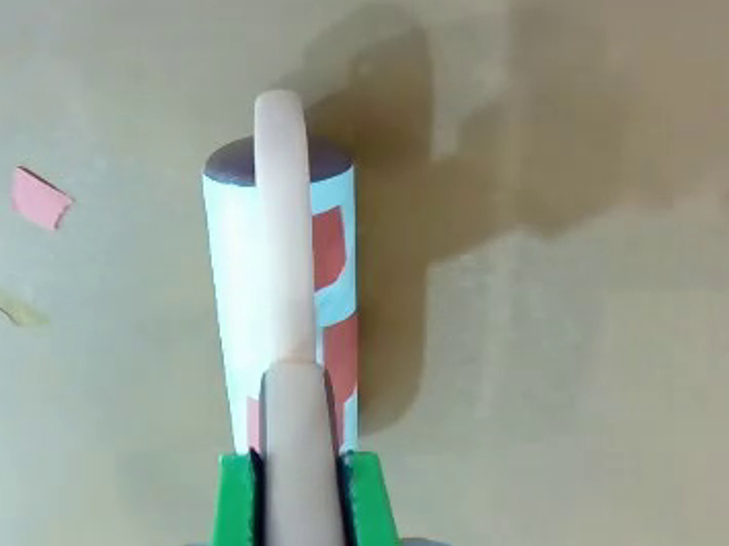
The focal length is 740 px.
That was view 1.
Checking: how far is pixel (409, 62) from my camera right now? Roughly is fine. ~19 centimeters
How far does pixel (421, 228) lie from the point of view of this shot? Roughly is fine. ~21 centimeters
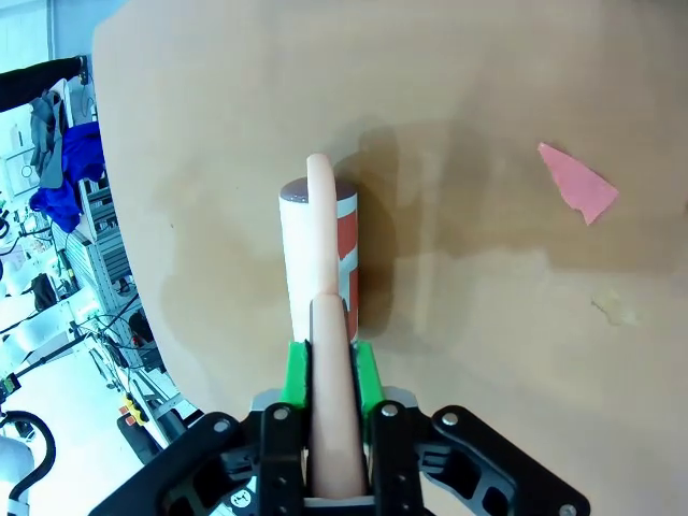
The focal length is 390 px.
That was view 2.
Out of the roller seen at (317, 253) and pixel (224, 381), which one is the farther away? pixel (224, 381)
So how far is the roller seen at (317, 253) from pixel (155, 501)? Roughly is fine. ~12 centimeters
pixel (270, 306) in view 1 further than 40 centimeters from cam no
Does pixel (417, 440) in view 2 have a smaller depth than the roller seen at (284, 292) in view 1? yes
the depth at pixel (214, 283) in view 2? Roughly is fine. ~36 centimeters
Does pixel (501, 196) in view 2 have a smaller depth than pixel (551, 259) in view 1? yes
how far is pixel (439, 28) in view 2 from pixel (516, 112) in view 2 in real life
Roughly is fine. ~5 centimeters
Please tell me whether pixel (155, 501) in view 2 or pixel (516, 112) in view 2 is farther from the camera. pixel (516, 112) in view 2
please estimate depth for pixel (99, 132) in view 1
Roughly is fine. ~25 centimeters
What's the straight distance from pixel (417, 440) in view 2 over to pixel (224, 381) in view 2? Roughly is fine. ~39 centimeters
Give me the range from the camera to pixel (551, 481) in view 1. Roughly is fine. ~23 centimeters
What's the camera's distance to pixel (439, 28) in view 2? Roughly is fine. ~14 centimeters
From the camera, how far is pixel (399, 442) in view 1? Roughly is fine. ~25 centimeters
